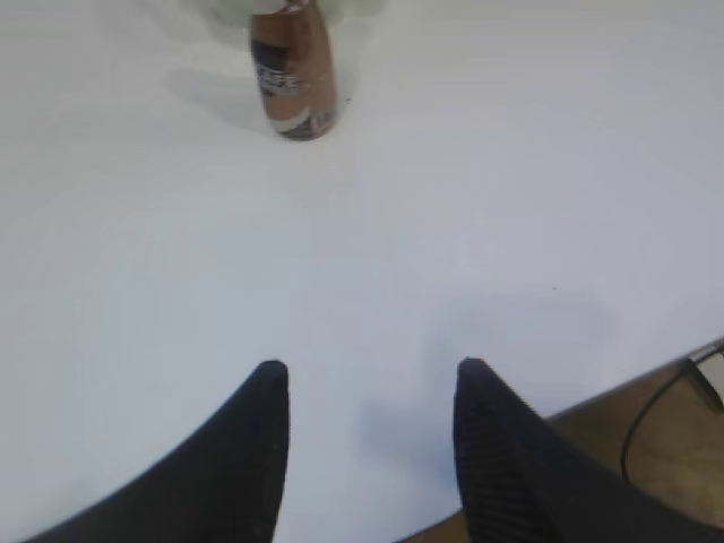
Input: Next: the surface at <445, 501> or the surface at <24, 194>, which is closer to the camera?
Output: The surface at <445, 501>.
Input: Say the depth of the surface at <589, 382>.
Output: ~33.7 centimeters.
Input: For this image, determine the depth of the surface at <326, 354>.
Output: ~34.9 centimeters.
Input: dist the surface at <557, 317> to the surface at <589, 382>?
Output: ~4.5 centimeters.
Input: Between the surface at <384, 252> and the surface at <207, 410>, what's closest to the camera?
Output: The surface at <207, 410>.
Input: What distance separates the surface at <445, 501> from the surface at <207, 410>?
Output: ~14.6 centimeters.
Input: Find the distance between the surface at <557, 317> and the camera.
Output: ~36.0 centimeters.
